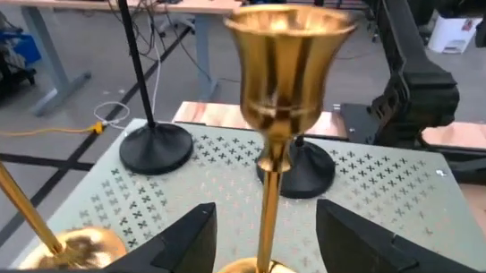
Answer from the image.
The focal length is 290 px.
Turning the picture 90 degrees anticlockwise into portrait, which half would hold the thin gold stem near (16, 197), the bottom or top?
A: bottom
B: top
A

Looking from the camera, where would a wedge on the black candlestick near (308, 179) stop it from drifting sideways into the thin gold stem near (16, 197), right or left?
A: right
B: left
B

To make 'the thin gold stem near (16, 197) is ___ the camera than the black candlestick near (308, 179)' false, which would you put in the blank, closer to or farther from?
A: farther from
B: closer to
A

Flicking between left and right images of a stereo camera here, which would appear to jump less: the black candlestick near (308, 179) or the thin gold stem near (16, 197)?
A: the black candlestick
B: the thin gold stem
A

